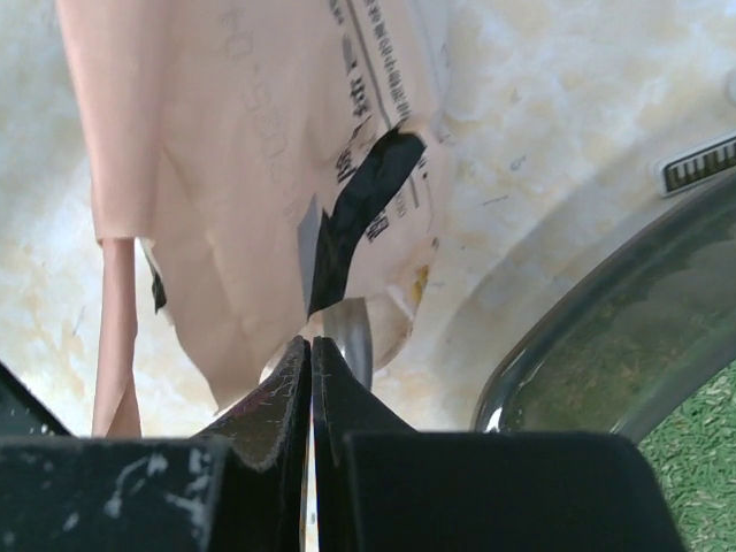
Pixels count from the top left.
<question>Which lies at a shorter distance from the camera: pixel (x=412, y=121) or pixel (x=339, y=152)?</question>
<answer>pixel (x=339, y=152)</answer>
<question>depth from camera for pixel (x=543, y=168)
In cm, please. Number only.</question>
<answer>28.8</answer>
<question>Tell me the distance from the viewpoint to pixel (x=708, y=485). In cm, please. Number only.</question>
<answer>27.9</answer>
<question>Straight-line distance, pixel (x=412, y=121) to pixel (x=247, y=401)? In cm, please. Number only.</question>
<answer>13.0</answer>
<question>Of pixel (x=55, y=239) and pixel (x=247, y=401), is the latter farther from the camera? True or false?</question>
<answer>False.</answer>
